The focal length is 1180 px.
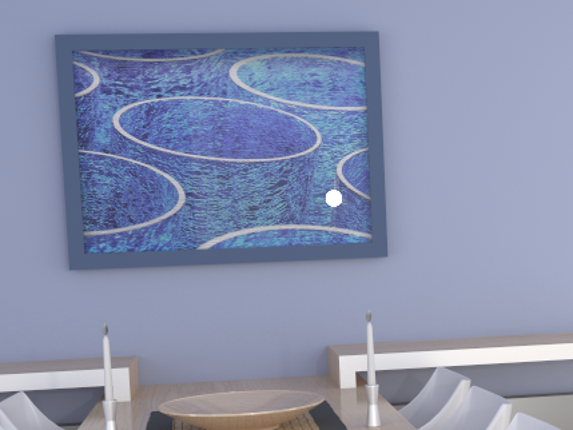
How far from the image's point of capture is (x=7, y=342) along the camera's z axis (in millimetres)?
4781

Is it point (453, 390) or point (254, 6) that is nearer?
point (453, 390)

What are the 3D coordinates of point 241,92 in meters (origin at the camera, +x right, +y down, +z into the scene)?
(-0.17, -0.48, 4.78)

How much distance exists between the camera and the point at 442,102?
4897 mm

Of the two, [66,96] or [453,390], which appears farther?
[66,96]

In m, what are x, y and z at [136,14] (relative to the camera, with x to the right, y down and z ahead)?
(-0.58, -0.78, 4.83)

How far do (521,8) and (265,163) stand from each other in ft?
4.09

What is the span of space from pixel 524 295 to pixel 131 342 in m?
1.62

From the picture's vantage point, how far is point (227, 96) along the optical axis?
4778mm

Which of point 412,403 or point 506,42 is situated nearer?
point 412,403

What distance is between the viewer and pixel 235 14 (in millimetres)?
4858

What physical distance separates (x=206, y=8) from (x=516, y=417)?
2381mm

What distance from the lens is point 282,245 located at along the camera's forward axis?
15.7 feet

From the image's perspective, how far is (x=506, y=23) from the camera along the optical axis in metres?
4.92

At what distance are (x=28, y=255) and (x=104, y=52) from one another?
84 centimetres

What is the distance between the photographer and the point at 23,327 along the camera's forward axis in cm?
478

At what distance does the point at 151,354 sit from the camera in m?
4.81

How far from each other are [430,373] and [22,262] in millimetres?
1694

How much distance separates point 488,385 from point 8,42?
2.35 m

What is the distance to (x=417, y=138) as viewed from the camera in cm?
489

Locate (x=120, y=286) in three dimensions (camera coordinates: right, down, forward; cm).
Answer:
(-65, 29, 481)
